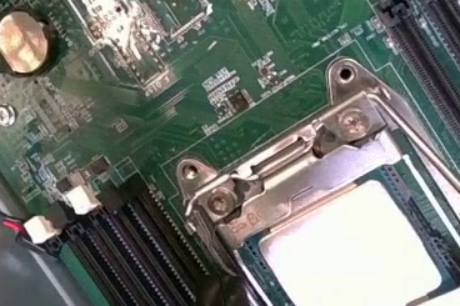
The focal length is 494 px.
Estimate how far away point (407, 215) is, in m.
0.141
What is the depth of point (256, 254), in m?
0.159
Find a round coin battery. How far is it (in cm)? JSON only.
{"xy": [22, 44], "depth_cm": 16.2}
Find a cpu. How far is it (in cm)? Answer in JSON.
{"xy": [357, 254], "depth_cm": 14.6}
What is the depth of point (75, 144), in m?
0.171
